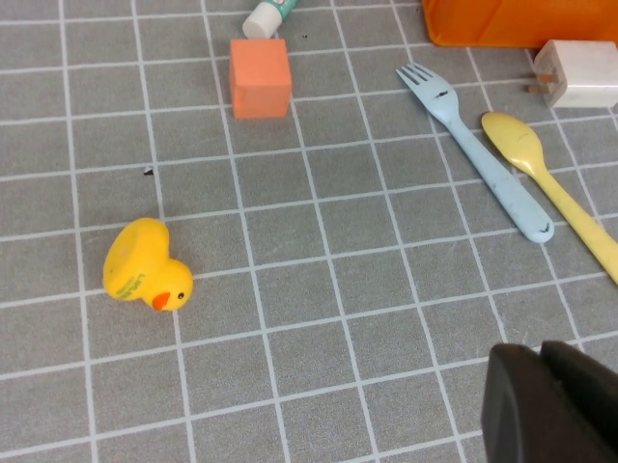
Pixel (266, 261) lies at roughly 14.4 inches from the camera.
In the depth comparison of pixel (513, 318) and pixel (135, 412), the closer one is pixel (135, 412).
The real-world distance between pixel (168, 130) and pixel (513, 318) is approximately 10.1 inches.
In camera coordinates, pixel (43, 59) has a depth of 15.8 inches.
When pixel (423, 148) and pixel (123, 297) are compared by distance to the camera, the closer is pixel (123, 297).
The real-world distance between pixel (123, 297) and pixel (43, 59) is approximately 7.6 inches.
